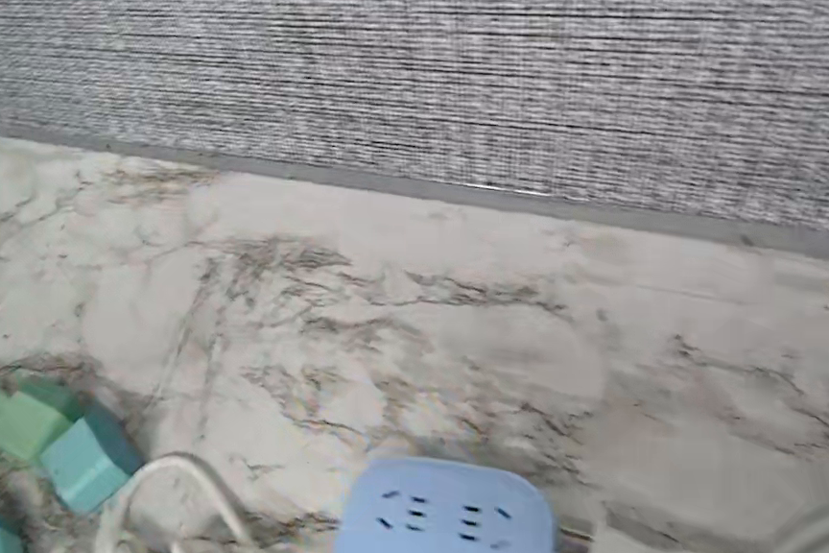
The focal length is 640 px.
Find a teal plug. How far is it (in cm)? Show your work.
Position in the image: (90, 461)
Edge pixels: (62, 435), (118, 488)
Span in the image = √((118 - 62)² + (488 - 435)²) = 77 px
Real span ≈ 4.5 cm
Depth = focal length · real span / span in the image = 640 · 4.5 / 77 = 37.4 cm
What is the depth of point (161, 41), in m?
0.477
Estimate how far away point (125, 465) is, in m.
0.379
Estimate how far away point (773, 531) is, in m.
0.295
